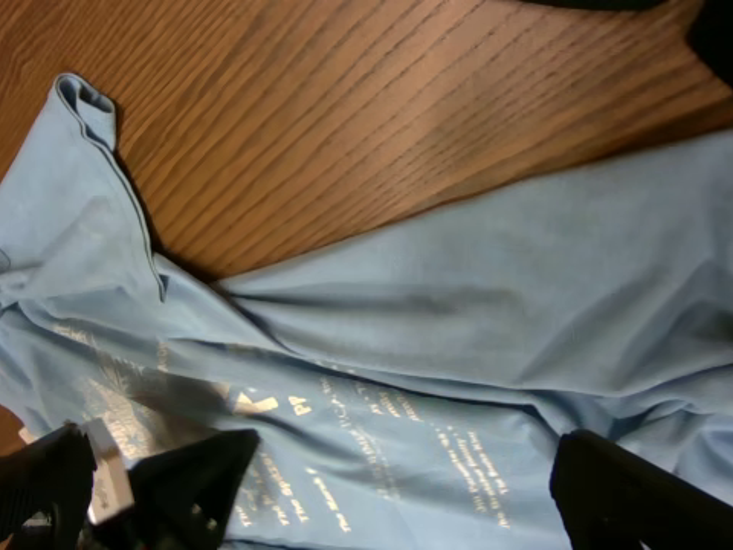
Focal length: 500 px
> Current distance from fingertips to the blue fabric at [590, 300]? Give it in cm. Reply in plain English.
Looks like 19 cm.
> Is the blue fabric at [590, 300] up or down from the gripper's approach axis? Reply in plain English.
It's down.
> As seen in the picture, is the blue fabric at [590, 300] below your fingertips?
No.
